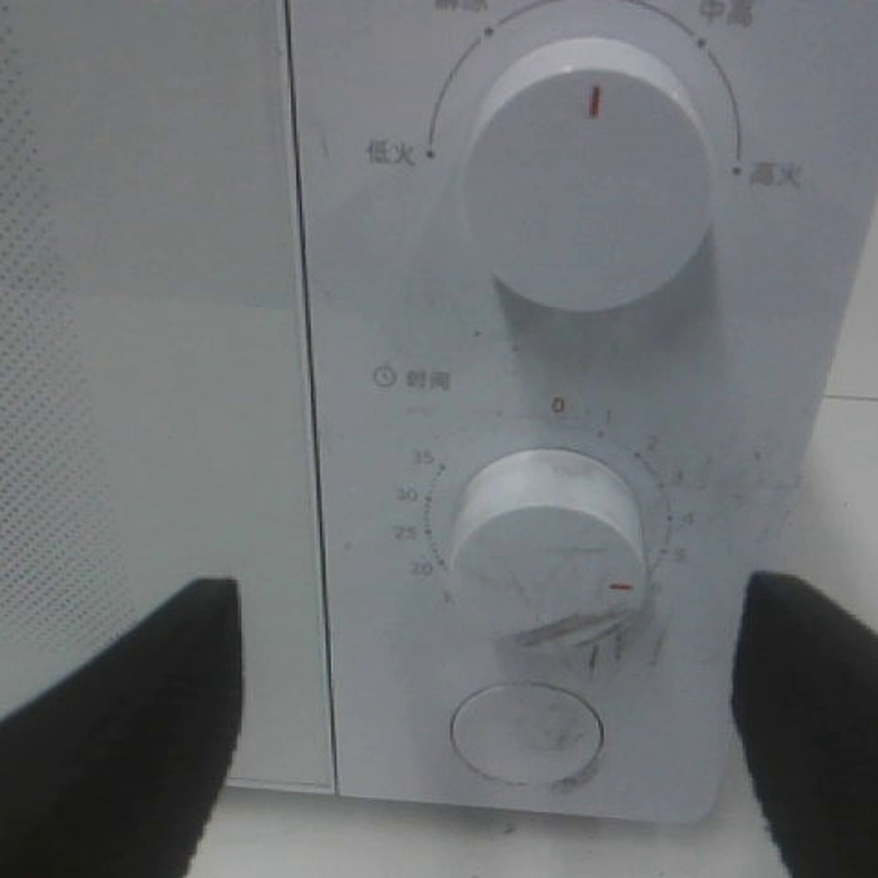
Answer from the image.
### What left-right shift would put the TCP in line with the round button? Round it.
Right: 1 centimeter

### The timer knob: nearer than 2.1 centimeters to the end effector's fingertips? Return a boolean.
False

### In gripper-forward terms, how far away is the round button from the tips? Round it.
7 centimeters

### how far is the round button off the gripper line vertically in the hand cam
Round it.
Down: 8 centimeters

